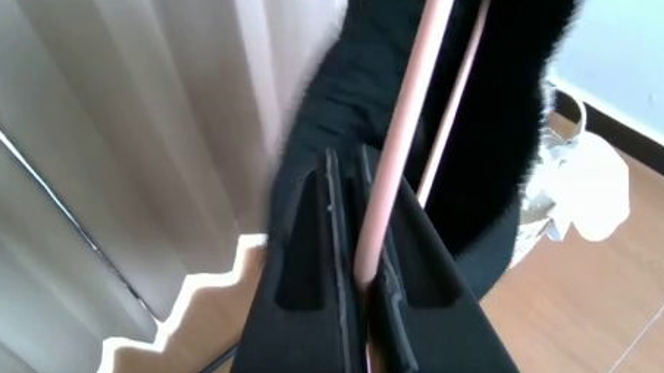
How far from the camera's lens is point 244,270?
126.7 centimetres

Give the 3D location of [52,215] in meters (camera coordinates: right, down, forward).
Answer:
(-0.466, 0.048, 0.769)

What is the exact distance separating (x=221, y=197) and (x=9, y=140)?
43.1 cm

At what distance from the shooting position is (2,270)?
2.557 feet

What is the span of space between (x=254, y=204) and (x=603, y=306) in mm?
886

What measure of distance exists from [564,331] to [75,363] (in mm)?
1142

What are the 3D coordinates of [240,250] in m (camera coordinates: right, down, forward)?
(-0.232, 0.161, 1.190)

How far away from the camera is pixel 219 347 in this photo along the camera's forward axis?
3.816 feet

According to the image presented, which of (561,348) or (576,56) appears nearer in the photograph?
(561,348)

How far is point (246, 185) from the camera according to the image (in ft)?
3.415

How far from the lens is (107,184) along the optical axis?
80.1cm

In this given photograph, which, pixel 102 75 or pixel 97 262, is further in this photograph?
pixel 97 262

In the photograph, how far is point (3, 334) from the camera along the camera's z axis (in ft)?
2.813

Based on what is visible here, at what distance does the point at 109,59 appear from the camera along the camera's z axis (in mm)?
665

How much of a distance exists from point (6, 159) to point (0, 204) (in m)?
0.085

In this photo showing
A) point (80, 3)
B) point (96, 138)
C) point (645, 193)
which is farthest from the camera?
point (645, 193)

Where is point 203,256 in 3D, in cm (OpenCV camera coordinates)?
(-30.1, 16.3, 110.0)

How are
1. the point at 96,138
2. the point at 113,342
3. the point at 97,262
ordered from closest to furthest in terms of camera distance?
the point at 96,138
the point at 97,262
the point at 113,342

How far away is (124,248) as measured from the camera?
3.020 ft

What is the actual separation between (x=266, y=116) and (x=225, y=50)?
0.627ft

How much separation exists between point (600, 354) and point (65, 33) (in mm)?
1247

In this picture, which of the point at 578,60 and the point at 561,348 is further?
the point at 578,60

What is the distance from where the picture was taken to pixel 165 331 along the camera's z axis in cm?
117.5
